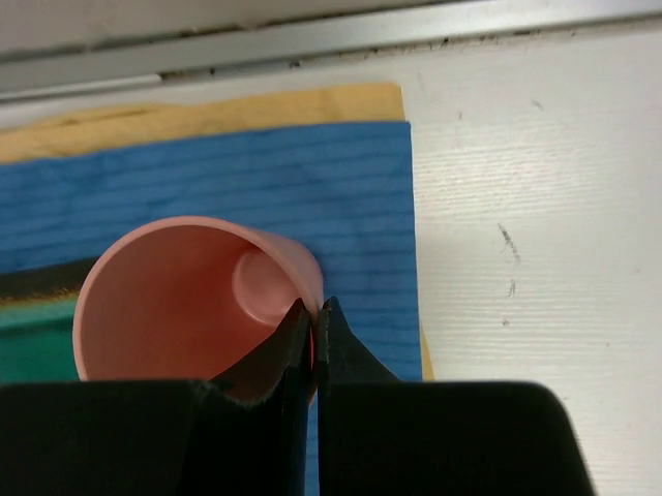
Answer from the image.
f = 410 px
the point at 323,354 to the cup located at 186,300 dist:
12 cm
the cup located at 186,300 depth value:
19 cm
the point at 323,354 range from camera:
9 cm
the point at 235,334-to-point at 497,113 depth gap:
4 cm
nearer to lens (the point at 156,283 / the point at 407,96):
the point at 156,283
